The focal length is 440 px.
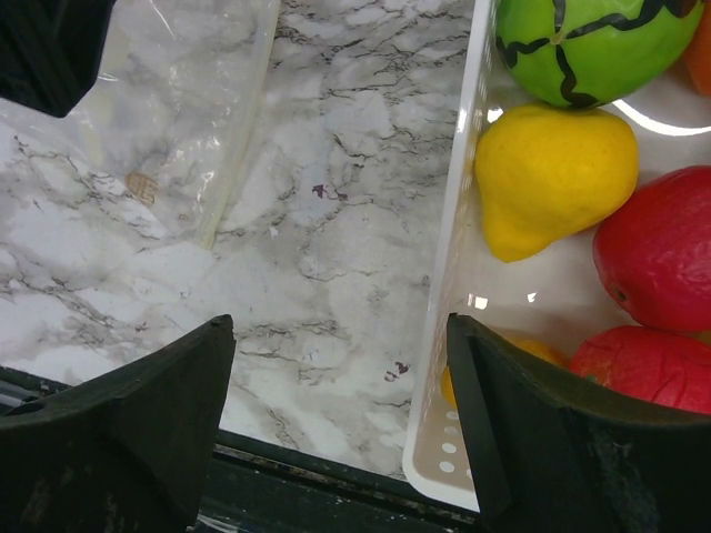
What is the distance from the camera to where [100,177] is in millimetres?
341

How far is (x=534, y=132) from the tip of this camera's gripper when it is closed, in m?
0.128

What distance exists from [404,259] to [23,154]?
327 mm

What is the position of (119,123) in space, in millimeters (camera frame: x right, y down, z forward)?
(-181, -110, 325)

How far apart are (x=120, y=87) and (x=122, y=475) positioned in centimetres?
32.3

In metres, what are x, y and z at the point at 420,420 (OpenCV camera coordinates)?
(0.032, 0.079, 0.227)

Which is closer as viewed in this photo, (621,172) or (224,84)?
(621,172)

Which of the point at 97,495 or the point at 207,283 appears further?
the point at 207,283

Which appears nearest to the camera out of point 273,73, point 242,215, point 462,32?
point 462,32

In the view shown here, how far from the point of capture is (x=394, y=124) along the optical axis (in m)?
0.272

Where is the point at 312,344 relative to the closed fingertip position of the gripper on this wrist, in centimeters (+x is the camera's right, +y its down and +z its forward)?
(-2.9, 3.6, 17.5)

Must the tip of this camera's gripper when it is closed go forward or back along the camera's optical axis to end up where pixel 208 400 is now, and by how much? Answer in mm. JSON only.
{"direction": "back", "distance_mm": 27}

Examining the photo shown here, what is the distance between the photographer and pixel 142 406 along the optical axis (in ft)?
0.282

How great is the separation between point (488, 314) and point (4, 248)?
417 millimetres

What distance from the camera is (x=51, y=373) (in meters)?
0.408

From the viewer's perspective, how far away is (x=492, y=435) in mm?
100

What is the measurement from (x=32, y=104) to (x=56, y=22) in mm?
26

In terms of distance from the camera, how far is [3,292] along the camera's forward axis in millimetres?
399

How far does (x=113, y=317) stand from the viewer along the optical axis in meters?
0.370

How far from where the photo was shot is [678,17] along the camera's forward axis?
16.3cm

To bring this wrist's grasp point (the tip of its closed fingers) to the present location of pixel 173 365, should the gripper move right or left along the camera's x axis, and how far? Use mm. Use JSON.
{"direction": "left", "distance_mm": 37}

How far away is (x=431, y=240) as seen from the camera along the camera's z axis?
283 mm

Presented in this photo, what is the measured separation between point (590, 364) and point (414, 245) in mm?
125

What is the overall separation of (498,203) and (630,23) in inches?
3.59

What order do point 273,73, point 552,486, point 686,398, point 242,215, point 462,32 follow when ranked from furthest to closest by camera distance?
1. point 242,215
2. point 273,73
3. point 462,32
4. point 686,398
5. point 552,486

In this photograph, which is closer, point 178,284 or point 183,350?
point 183,350

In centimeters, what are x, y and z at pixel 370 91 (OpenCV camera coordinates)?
(0.7, -11.2, 27.2)
